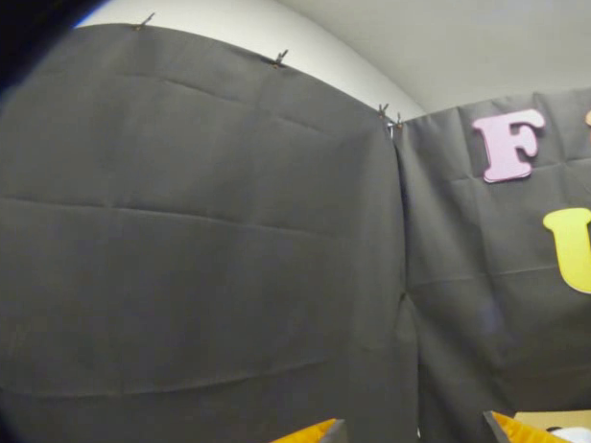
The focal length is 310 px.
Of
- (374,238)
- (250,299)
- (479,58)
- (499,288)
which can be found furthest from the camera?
(479,58)

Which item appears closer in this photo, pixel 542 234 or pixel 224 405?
pixel 224 405

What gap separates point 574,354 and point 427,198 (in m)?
0.831

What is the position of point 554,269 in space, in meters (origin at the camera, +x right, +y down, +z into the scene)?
(0.774, 0.149, 0.675)

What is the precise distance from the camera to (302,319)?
74.6cm

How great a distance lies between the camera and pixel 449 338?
0.868m

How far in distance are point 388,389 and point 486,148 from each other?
1.075 m

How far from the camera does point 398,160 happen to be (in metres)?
1.257

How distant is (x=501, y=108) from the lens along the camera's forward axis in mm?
1001

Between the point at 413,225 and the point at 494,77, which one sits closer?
the point at 413,225

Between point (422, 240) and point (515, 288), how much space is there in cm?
39.1

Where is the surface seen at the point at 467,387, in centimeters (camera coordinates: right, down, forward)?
(53.7, 64.0, 76.2)

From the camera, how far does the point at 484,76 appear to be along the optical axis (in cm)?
206.3

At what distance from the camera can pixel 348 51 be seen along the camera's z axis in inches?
82.05

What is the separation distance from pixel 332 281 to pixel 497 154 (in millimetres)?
814

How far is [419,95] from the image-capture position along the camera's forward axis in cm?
258.3

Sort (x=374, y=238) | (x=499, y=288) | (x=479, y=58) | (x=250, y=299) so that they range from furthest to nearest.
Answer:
(x=479, y=58) → (x=374, y=238) → (x=499, y=288) → (x=250, y=299)

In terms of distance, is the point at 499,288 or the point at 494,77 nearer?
the point at 499,288

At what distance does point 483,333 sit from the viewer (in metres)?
0.796

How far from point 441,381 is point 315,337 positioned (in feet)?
1.707

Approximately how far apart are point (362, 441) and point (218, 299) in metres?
0.618

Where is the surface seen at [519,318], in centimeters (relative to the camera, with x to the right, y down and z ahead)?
(68.1, 34.0, 71.6)

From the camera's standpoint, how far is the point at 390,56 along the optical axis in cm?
217.2
